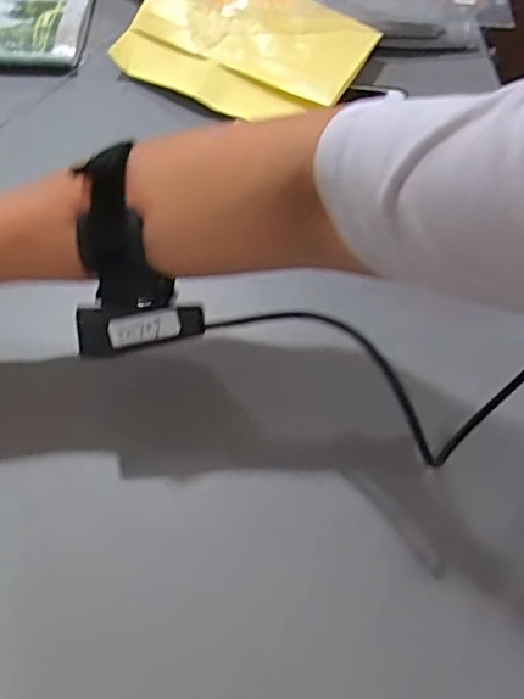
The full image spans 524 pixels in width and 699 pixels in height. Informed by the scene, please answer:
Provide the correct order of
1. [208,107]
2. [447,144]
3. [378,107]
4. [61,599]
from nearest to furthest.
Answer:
[447,144] < [378,107] < [61,599] < [208,107]

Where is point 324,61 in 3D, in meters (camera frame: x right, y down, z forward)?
(0.052, -0.241, 0.577)

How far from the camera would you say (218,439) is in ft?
1.467

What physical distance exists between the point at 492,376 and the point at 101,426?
248 mm

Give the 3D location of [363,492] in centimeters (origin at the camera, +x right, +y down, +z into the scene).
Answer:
(6.1, 8.5, 43.8)

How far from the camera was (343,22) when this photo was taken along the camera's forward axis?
1.937ft

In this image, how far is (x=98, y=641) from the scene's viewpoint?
0.411 meters

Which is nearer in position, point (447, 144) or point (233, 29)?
point (447, 144)

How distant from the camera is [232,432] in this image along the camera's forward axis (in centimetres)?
44.9

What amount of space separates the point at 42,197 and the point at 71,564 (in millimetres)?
214

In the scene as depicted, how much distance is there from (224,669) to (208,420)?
0.142m

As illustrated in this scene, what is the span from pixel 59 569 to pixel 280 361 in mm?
183

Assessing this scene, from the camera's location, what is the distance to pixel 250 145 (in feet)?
1.103

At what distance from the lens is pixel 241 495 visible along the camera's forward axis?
0.441m

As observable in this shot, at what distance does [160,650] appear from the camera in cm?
41.7

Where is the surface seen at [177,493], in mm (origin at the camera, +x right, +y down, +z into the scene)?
(-53, 88, 438)

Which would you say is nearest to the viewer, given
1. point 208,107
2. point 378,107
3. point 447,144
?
point 447,144

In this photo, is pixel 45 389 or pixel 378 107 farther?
pixel 45 389

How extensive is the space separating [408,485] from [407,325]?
0.318 ft

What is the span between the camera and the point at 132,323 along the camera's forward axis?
1.252ft

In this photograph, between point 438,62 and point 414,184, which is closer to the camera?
point 414,184

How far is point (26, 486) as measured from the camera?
0.426 meters

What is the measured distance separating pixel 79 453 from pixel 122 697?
13.7 cm
